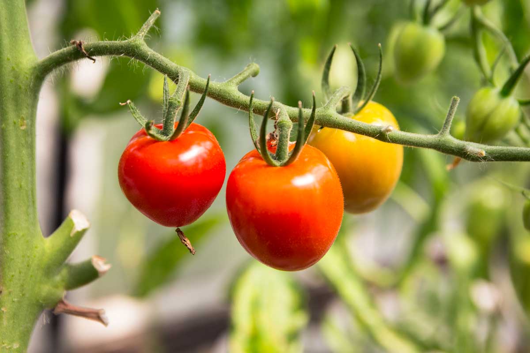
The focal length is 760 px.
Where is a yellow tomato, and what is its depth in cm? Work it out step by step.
Pixel: (362, 159)
Opposite edges: (356, 114), (371, 209)
Size in pixels = sqrt((371 - 356)^2 + (209 - 114)^2) = 96 px
True size: about 3.7 cm
Distance from the camera = focal length * true size / size in pixels = 760 * 3.7 / 96 = 29.3 cm
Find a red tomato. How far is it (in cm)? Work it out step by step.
Pixel: (285, 209)
Opposite edges: (229, 176), (334, 238)
Size in pixels = sqrt((334 - 229)^2 + (238 - 176)^2) = 122 px
True size: about 3.9 cm
Distance from the camera = focal length * true size / size in pixels = 760 * 3.9 / 122 = 24.3 cm
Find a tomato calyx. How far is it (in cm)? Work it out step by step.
Pixel: (172, 110)
Opposite edges: (145, 130), (209, 81)
Size in pixels = sqrt((209 - 145)^2 + (130 - 81)^2) = 81 px
True size: about 2.6 cm
Distance from the camera = focal length * true size / size in pixels = 760 * 2.6 / 81 = 24.4 cm
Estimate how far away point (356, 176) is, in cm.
29.1
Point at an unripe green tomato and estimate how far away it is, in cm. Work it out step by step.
Pixel: (418, 52)
Opposite edges: (401, 81), (431, 27)
Size in pixels = sqrt((431 - 401)^2 + (81 - 27)^2) = 62 px
True size: about 3.1 cm
Distance from the camera = focal length * true size / size in pixels = 760 * 3.1 / 62 = 38.0 cm
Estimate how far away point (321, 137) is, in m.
0.291
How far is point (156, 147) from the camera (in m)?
0.246
